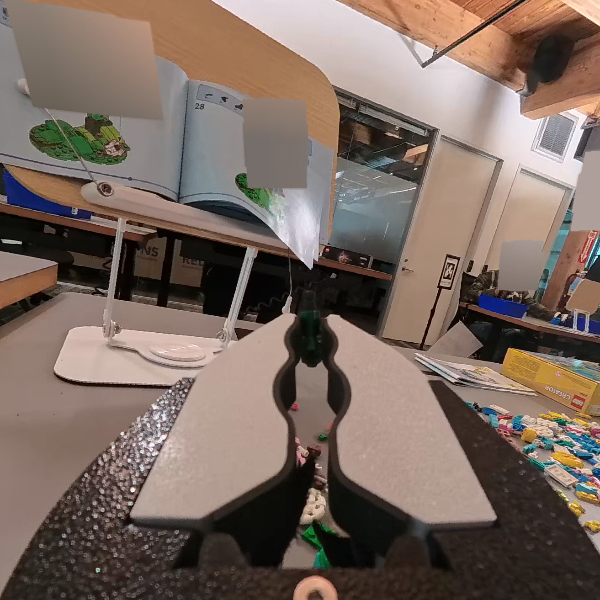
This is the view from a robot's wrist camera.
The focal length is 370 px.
Along the camera's viewing axis, the yellow lego box located at 589,386 is 59.9 centimetres out.
Along the camera's viewing axis, the leaflet located at 466,374 is 67.1 centimetres out.
Along the camera's viewing axis, the spot at 87,205 is 34.3 centimetres out.
Along the camera's viewing axis, the spot at 286,348 is 10.7 centimetres out.
Along the camera's viewing axis, the spot at 519,531 is 5.6 centimetres out.
Along the camera's viewing axis, the spot at 57,358 is 36.2 centimetres out.
The spot at 239,411 lies at roughly 8.3 centimetres from the camera.
The camera depth at the spot at 294,37 is 372.8 centimetres.
